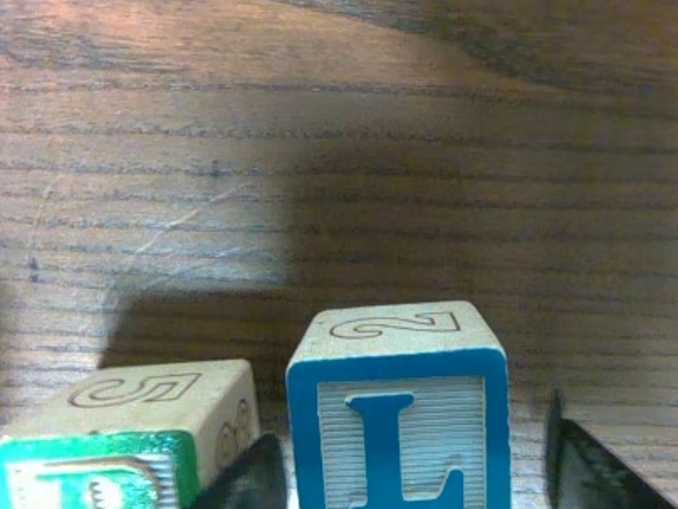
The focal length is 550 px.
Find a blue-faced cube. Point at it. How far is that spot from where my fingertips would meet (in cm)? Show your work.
Where the fingertips would meet: pixel (404, 479), depth ≈ 9.5 cm
Blue-faced cube: pixel (398, 368), depth ≈ 7.8 cm
Ahead = object depth − fingertip depth = 7.8 − 9.5 = -1.7 cm
Right of the fingertips ≈ -0.1 cm
Down from the fingertips ≈ -2.2 cm
Total distance = √(ahead² + right² + down²) = √((-1.7)² + (-0.1)² + (-2.2)²) = 2.8 cm
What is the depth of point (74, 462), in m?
0.073
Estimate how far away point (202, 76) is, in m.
0.095
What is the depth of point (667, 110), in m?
0.099
